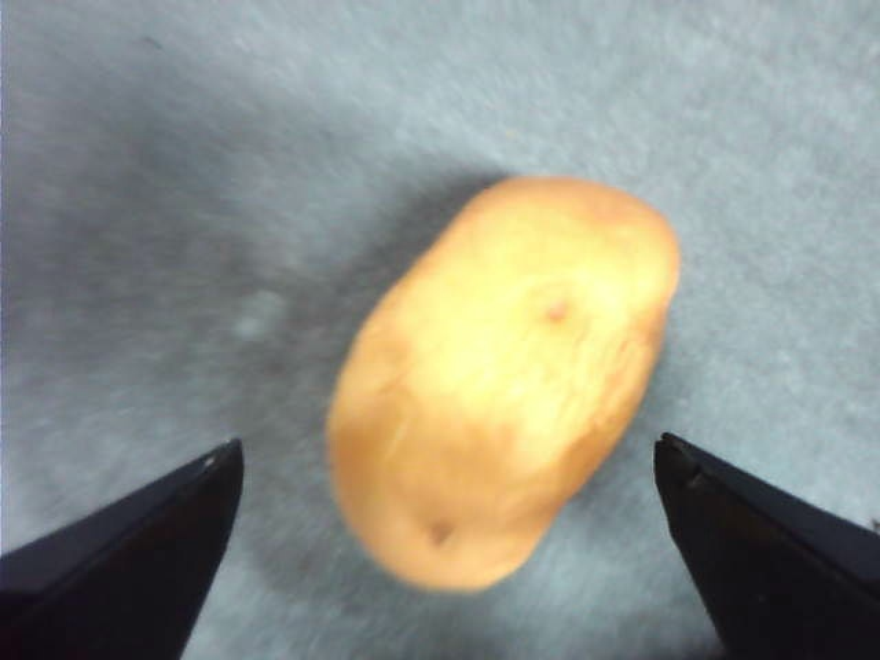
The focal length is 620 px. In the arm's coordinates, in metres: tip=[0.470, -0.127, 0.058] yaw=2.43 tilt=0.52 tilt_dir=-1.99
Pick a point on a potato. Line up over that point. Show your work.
Potato: at (492, 381)
Where the gripper would land: (450, 457)
Error right in the picture ~ 0.011 m
Error up in the picture ~ 0.015 m
Picture right, in the arm's axes = (cos(yaw), sin(yaw)) = (cos(2.43), sin(2.43)) = (-0.757, 0.653)
Picture up, in the arm's axes = (-sin(yaw), cos(yaw)) = (-0.653, -0.757)
Move = error right * picture right + error up * picture up = 0.011 * (-0.757, 0.653) + 0.015 * (-0.653, -0.757) = (-0.018, -0.004) m
New position = tip + move = (0.470, -0.127) + (-0.018, -0.004) = (0.452, -0.131) m
Distance to move = sqrt((-0.018)**2 + (-0.004)**2) = 0.018 m
Lined up before the move (within 0.02 m)? 0.018 < 0.02, so yes
